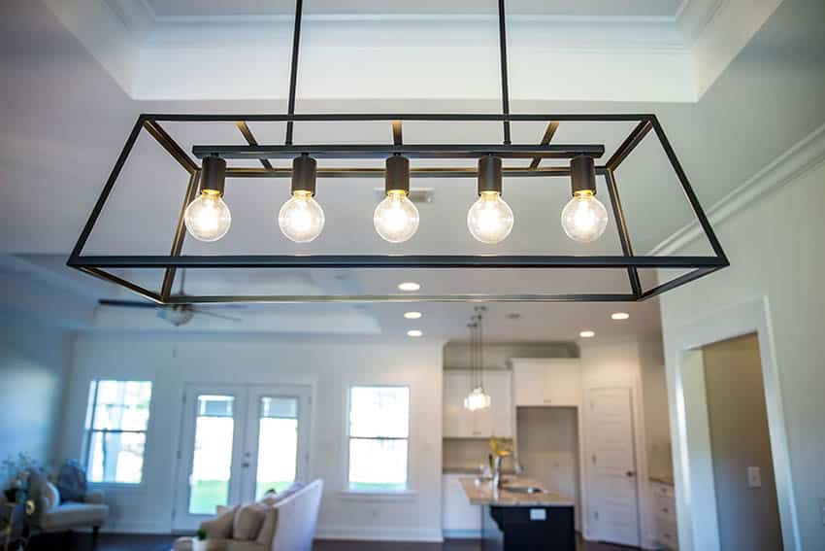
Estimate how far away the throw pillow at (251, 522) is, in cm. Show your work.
Opposite edges: (249, 504), (249, 540)
Actual span ≈ 29.3 cm
Span in the image = 540 - 504 = 36 px
Focal length ≈ 560 px
Depth = focal length · actual span / span in the image = 560 · 29.3 / 36 = 455.8 cm
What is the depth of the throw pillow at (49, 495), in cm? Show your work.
Opposite edges: (46, 480), (54, 510)
Actual span ≈ 34.3 cm
Span in the image = √((54 - 46)² + (510 - 480)²) = 31 px
Depth = focal length · actual span / span in the image = 560 · 34.3 / 31 = 619.6 cm
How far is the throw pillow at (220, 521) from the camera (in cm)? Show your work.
Opposite edges: (201, 527), (238, 507)
Actual span ≈ 35.6 cm
Span in the image = √((238 - 201)² + (527 - 507)²) = 42 px
Depth = focal length · actual span / span in the image = 560 · 35.6 / 42 = 474.7 cm
